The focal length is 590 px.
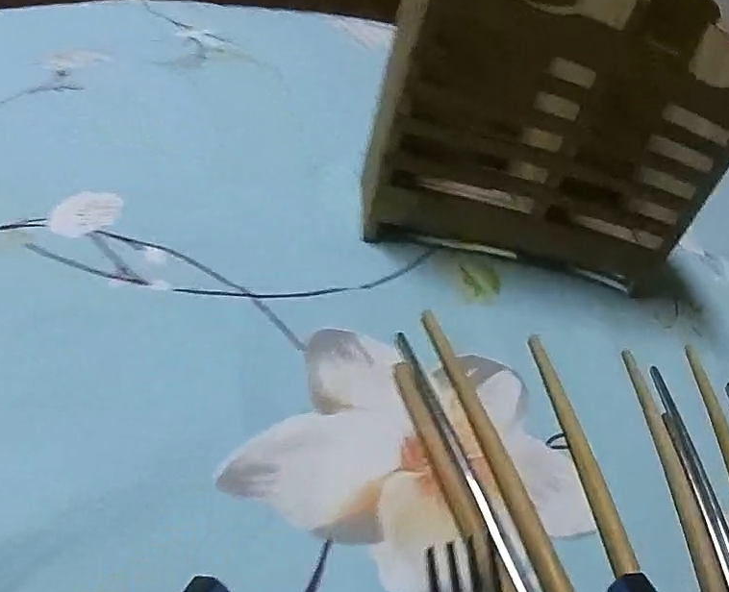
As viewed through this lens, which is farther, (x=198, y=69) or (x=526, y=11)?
(x=198, y=69)

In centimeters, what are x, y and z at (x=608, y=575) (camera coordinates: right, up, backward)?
(7.2, -8.1, -15.1)

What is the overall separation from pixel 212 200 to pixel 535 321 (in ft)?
0.465

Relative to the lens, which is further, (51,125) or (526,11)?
(51,125)

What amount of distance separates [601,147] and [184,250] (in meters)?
0.165

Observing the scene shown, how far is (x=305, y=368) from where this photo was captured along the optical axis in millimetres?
185

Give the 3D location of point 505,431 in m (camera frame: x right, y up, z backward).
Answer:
(0.045, -0.043, -0.184)

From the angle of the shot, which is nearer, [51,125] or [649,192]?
[649,192]

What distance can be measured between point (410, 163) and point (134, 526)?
0.161 meters

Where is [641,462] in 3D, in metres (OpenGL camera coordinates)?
(0.098, -0.056, -0.187)

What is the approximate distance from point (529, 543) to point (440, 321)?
0.295 feet

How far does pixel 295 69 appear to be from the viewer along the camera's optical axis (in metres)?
0.375

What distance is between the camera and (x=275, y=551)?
0.137 m

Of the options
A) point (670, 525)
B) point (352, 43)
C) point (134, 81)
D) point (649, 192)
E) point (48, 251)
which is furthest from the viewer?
point (352, 43)

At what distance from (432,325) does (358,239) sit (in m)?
0.053

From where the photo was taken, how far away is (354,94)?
0.363 m

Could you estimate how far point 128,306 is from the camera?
7.43 inches

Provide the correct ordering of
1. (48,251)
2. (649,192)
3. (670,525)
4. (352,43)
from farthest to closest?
(352,43) > (649,192) > (48,251) > (670,525)

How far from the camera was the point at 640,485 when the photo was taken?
180 mm

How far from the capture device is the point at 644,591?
9.2 centimetres

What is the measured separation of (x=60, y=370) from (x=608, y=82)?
0.689 ft

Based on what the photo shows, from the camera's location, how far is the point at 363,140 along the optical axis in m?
0.315

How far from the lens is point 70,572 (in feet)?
0.391
